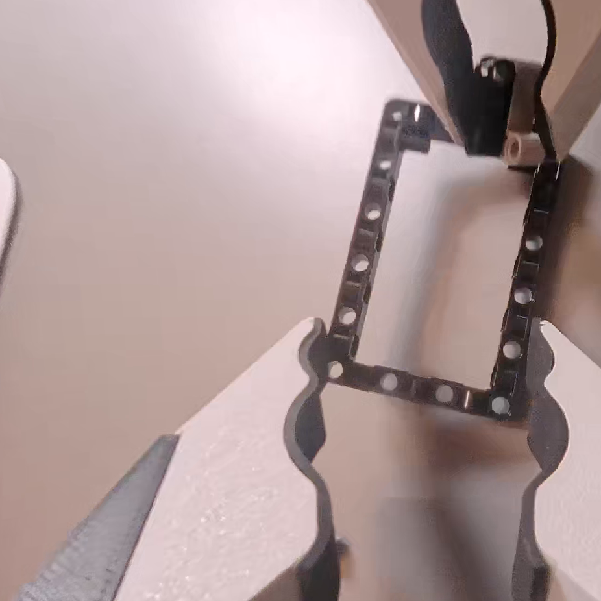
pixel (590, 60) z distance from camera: 10.2 cm.
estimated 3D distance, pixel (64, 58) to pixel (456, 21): 23.9 cm.
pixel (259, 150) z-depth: 22.4 cm.
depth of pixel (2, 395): 26.7 cm.
